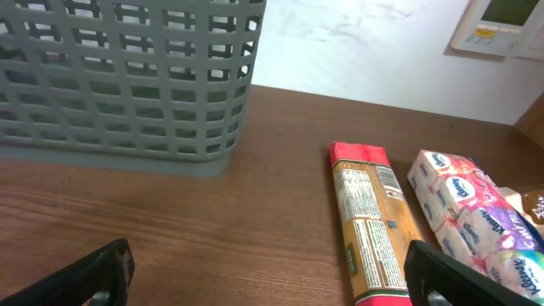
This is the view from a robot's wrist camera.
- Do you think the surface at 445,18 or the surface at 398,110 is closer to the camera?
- The surface at 445,18.
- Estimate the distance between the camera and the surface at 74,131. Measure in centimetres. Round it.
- 29 cm.
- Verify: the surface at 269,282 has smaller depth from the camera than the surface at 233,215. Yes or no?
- Yes.
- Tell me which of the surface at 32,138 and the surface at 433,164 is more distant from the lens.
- The surface at 433,164.
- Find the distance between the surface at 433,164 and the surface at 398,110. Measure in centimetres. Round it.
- 28 cm.
